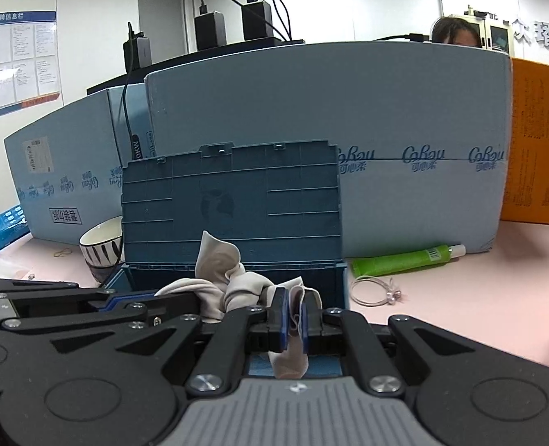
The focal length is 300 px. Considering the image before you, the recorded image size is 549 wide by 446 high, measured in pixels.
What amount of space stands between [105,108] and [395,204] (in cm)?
43.0

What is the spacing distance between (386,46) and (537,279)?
356 mm

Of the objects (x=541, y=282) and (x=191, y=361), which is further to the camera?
(x=541, y=282)

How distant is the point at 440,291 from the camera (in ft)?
1.042

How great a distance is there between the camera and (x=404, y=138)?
1.060 feet

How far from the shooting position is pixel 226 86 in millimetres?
338

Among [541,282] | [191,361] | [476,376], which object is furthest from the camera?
[541,282]

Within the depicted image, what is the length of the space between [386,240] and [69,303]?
361 millimetres

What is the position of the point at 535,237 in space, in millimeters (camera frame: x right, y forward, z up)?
(433, 369, -26)

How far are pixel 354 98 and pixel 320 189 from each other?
14.6 cm

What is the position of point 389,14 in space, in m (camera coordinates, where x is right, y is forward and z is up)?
(1.423, 3.039, 2.696)

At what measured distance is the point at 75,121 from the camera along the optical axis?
413 millimetres

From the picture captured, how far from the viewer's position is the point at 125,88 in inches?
15.52

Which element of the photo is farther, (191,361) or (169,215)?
(169,215)

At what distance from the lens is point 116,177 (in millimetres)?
432

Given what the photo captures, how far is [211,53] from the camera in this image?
419mm

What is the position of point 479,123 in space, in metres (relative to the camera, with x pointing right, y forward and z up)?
(0.246, 0.293, 0.121)

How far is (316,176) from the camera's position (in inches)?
9.58

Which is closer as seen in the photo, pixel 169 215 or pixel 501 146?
pixel 169 215

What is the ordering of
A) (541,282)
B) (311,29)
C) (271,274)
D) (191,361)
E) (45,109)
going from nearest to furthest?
1. (191,361)
2. (271,274)
3. (541,282)
4. (45,109)
5. (311,29)

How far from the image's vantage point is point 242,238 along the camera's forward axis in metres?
0.255

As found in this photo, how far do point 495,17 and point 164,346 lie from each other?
14.551 ft

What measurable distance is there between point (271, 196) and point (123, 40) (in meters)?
3.325
